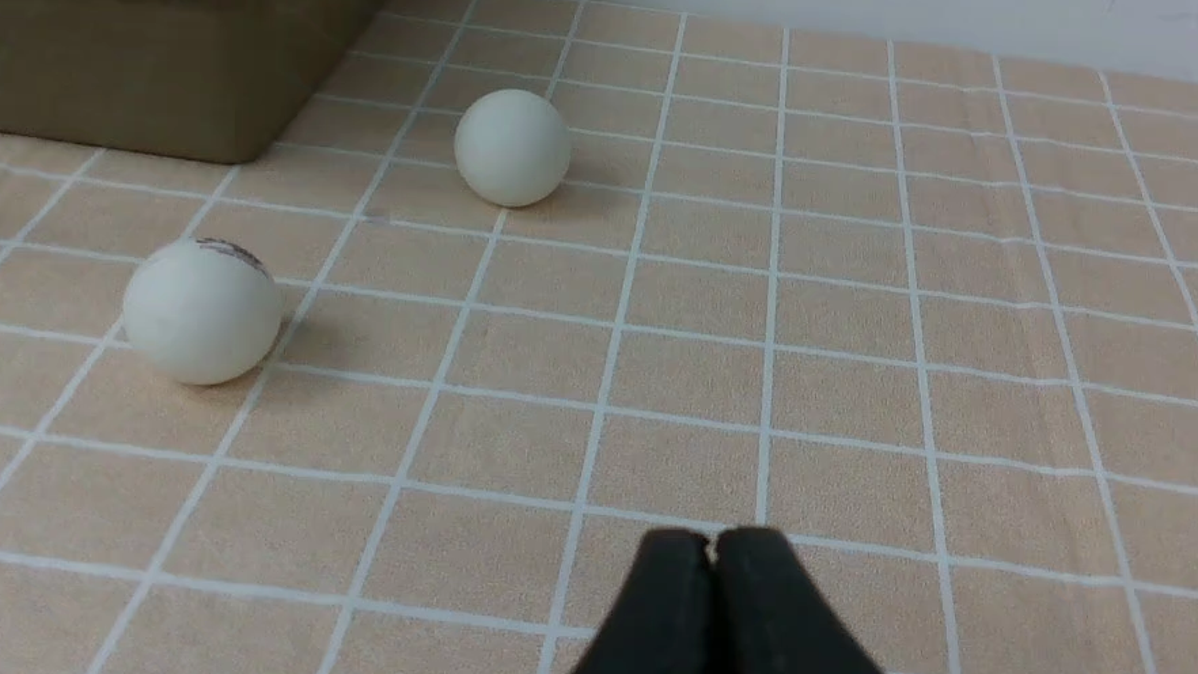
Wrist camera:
Q: Tell me if the white table tennis ball near (510,140) would slide into a 2 cm opening without touching the sides.
Options: No | Yes
A: No
Q: Where along the depth axis is the white table tennis ball near (510,140), counting from the camera?
Options: 41.4 cm | 166.4 cm | 83.0 cm | 333.3 cm
A: 41.4 cm
